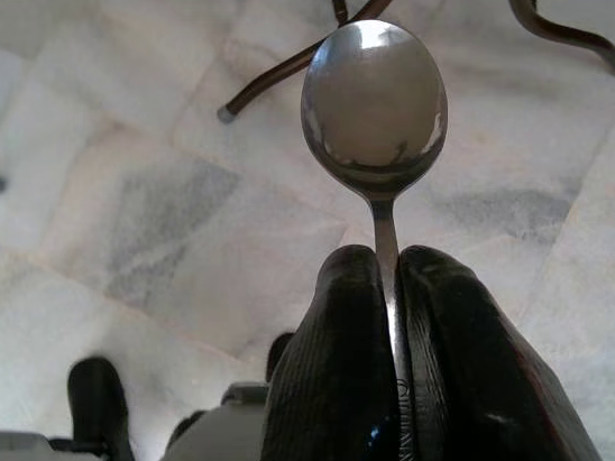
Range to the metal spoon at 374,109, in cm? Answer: 11.5 centimeters
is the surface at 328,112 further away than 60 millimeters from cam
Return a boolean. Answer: true
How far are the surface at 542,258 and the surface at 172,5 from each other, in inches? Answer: 28.5 inches
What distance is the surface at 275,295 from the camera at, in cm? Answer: 64.6 centimeters
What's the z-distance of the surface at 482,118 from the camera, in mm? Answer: 686 millimeters
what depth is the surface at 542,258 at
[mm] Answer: 637 millimeters
